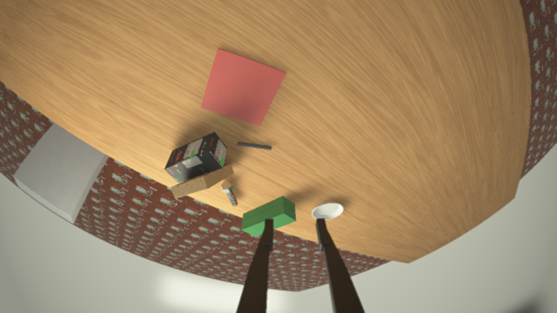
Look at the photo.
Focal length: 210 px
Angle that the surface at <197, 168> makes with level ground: 0 degrees
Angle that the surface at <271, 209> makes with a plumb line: 0 degrees
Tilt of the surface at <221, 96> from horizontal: 0 degrees
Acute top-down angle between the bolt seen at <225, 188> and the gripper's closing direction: 84 degrees
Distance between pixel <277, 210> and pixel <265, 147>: 13.7 centimeters
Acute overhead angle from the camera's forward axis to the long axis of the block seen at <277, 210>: 54 degrees
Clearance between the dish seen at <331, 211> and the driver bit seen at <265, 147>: 17.0 centimeters
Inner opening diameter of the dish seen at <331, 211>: 6.3 centimeters
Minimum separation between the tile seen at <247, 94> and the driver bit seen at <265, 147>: 3.2 centimeters
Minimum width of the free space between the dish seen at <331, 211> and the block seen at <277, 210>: 3.8 centimeters
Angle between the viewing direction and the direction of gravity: 44 degrees
